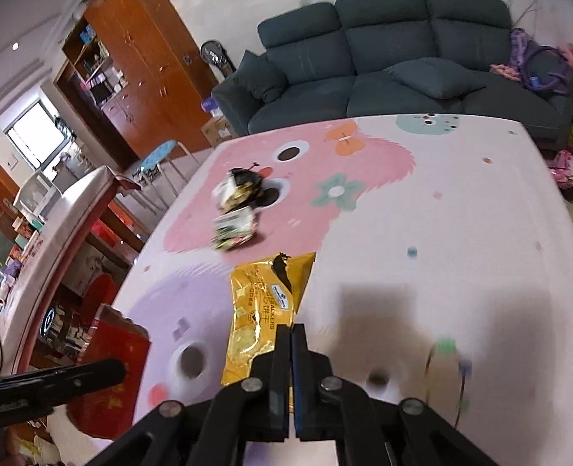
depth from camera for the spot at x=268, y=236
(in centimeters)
About 33.0 centimeters.
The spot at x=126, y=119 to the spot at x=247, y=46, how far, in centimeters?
approx 157.9 centimeters
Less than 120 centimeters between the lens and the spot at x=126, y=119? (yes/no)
No
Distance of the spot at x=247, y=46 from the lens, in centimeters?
About 180.4 centimeters from the camera.
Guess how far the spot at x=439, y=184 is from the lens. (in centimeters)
Approximately 28.1 centimeters.
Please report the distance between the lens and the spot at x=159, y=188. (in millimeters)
Looks like 2265 millimeters.
